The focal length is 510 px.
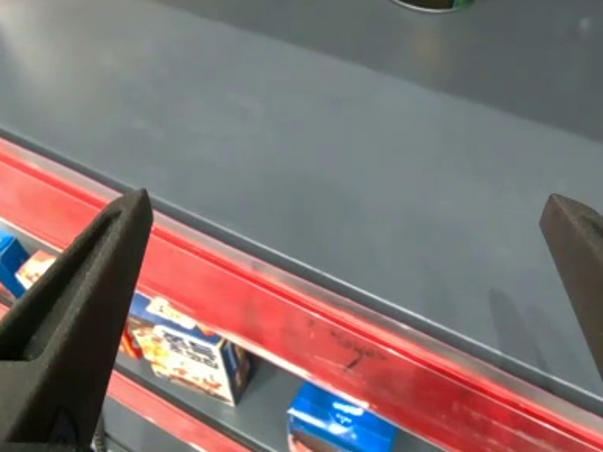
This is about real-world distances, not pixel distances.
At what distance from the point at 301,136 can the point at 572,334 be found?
0.495 ft

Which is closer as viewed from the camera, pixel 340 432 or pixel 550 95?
pixel 550 95

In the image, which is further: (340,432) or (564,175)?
(340,432)

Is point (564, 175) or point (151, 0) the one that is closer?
point (564, 175)

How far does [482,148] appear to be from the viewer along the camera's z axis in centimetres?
25.4

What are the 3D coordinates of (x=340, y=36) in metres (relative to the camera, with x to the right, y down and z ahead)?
(0.024, -0.118, 0.315)

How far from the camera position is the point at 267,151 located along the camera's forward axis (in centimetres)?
25.1

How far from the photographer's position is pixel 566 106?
0.276 m

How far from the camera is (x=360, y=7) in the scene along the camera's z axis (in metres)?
0.337

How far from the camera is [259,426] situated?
0.512 m

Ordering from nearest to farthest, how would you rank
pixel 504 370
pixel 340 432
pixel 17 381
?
1. pixel 17 381
2. pixel 504 370
3. pixel 340 432

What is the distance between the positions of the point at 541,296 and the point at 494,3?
23.3 cm

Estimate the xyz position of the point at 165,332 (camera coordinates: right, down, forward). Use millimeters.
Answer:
(-121, 96, 461)

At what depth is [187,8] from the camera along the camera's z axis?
0.333 metres

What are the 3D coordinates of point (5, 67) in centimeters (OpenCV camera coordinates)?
(-16.9, -9.0, 29.2)

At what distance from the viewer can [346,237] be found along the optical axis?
0.717 feet

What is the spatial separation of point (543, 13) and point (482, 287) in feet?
0.764

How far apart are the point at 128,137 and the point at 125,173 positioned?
24 millimetres

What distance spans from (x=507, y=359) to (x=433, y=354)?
0.084 feet

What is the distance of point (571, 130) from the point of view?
0.264 m

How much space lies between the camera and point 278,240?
218mm

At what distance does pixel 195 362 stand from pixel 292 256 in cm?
30.5

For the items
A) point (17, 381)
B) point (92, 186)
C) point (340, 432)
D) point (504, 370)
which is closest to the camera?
point (17, 381)
